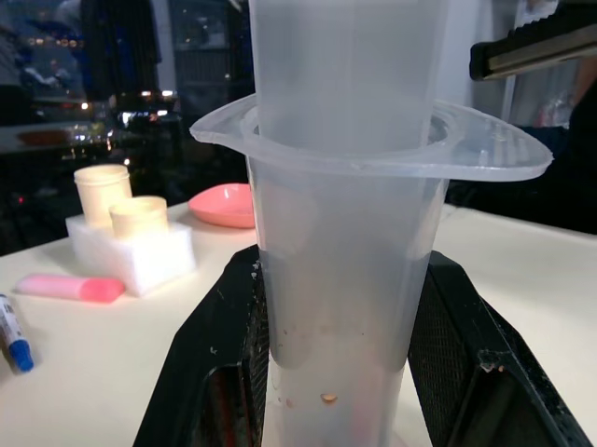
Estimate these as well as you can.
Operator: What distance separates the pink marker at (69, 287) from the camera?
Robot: 0.410 m.
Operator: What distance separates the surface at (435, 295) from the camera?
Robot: 0.070 m.
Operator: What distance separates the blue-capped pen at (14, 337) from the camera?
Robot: 0.335 m.
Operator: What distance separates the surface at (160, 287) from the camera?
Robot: 0.424 m.
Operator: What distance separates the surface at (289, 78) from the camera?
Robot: 0.061 m.
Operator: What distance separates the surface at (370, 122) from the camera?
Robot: 0.062 m.
